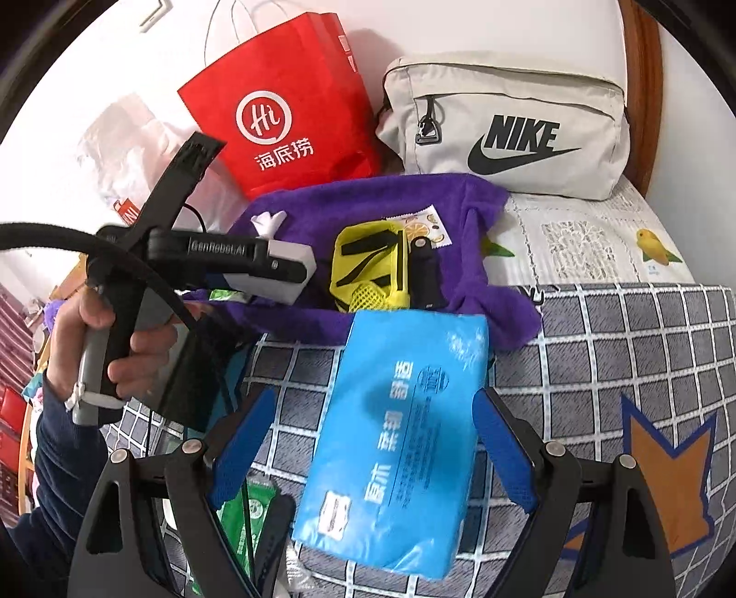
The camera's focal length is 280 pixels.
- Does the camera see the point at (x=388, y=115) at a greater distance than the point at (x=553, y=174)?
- yep
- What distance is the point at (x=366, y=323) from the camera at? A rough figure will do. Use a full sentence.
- From where the picture was taken, the point at (x=366, y=323) is about 0.18 metres away.
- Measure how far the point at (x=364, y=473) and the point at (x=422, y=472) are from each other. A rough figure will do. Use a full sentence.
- The Euclidean distance from the point at (x=364, y=473) to the point at (x=422, y=472) measures 0.03 metres.
